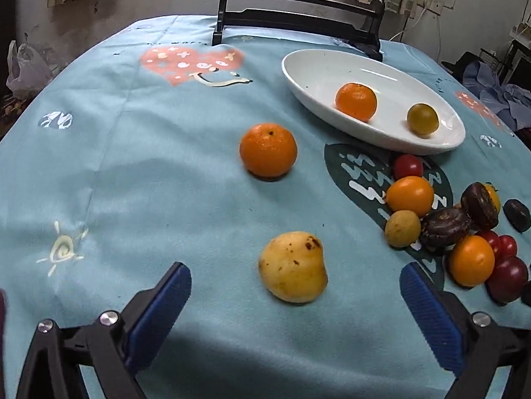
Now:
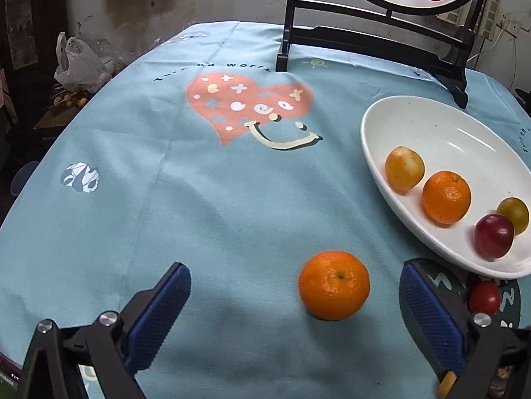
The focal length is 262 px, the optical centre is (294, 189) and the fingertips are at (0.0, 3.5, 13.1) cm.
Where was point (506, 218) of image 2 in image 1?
[417, 119]
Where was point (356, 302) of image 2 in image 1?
[286, 152]
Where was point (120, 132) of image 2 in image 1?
[88, 89]
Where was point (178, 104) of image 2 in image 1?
[135, 66]
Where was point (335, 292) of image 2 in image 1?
[268, 146]
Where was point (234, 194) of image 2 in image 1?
[185, 112]
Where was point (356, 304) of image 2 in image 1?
[286, 154]
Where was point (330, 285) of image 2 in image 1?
[264, 143]
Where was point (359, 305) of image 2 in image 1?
[290, 157]
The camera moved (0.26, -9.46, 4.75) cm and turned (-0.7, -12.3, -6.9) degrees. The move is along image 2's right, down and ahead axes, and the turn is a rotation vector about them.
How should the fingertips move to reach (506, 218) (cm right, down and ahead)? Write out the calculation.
Match in image 1: (417, 119)
Lens distortion: too large to triangulate
Estimated depth ≈ 17.1 cm
Right of the camera ≈ 18.4 cm
Down from the camera ≈ 2.6 cm
From the fingertips = (right, down, depth) - fingertips = (18.4, 2.6, 17.1) - (0.0, 3.5, 13.1) = (18.4, -0.9, 4.0) cm
Would closing now pinch that exact spot? no
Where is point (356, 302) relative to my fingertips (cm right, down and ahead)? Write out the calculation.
Match in image 1: (286, 152)
Lens distortion: noticeable, but triangulation still works here
Without the rotation = (286, 152) rotated by (0.7, 12.3, 6.9) degrees = (348, 151)
Shift in y = 151 - 302 = -151 px
Pixels from centre = 151 - 189 = -38 px
Depth = (focal length * move down - pixels from centre * move ahead) / shift = (262 * (-9.46) - (-38) * 4.75) / (-151) = (-2478.52 - (-180.5)) / (-151) = -2298.02 / (-151) = 15.2 cm
Right of the camera ≈ 4.0 cm
Down from the camera ≈ 7.2 cm
From the fingertips = (right, down, depth) - fingertips = (4.0, 7.2, 15.2) - (0.0, 3.5, 13.1) = (4.0, 3.7, 2.1) cm
Would closing now pinch that exact spot? no
